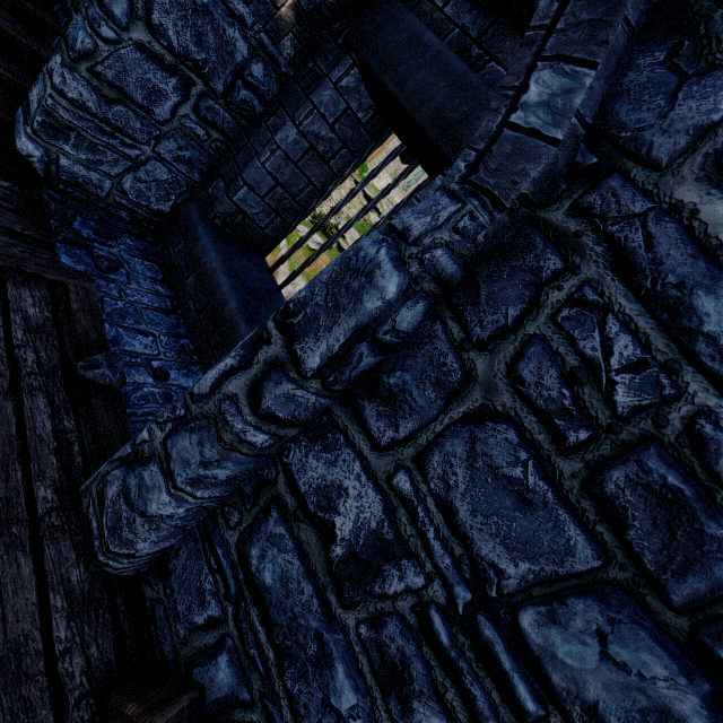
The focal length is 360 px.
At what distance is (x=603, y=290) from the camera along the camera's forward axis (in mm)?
1137

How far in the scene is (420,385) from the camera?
1380mm

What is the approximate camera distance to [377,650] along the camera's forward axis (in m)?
1.33

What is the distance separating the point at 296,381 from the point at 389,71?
2.71m

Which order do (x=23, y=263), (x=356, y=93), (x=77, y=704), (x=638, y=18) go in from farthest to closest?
(x=356, y=93) → (x=23, y=263) → (x=77, y=704) → (x=638, y=18)

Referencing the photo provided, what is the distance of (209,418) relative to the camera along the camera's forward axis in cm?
154

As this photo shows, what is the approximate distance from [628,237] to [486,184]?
48 cm

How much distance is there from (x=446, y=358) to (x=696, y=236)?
798 mm

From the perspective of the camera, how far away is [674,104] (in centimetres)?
111

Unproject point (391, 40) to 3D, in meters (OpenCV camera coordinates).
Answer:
(0.23, -2.47, 2.78)

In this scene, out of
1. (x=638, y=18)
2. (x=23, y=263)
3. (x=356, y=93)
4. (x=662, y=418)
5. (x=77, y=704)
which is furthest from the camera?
(x=356, y=93)

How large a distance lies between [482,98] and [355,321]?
210 centimetres

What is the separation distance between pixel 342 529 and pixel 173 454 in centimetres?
82

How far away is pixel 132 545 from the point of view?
175 cm

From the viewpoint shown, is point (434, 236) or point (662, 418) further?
point (434, 236)

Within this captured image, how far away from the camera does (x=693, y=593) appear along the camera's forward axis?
96cm

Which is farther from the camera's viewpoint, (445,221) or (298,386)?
(298,386)

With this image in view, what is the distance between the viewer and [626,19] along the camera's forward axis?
112 cm

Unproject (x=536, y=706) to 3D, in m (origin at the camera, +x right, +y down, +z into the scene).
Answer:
(0.53, 1.04, 1.09)

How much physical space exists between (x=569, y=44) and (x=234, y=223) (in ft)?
10.4

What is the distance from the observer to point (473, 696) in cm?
117

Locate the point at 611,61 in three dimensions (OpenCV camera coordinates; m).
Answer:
(0.80, -0.95, 1.15)

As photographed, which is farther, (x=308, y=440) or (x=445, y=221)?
(x=308, y=440)
